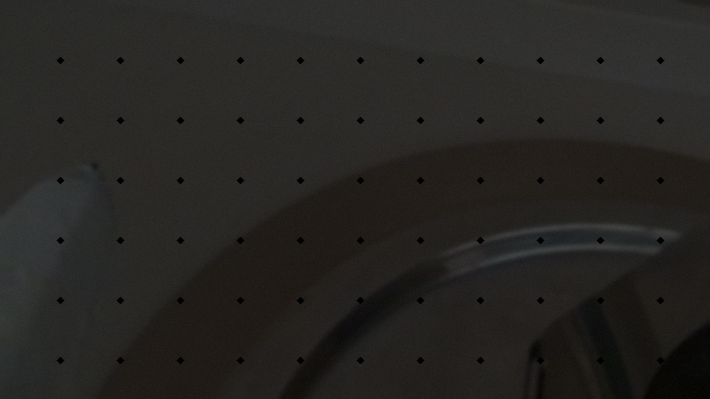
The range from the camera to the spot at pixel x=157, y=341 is 203 mm.
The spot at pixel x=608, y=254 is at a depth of 242 mm.
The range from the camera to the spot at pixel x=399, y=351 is 210 mm.
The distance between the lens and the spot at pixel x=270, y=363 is 198 mm.
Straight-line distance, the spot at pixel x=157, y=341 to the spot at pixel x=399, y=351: 61 mm.
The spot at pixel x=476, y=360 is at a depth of 211 mm.
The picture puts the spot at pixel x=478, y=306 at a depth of 222 mm.
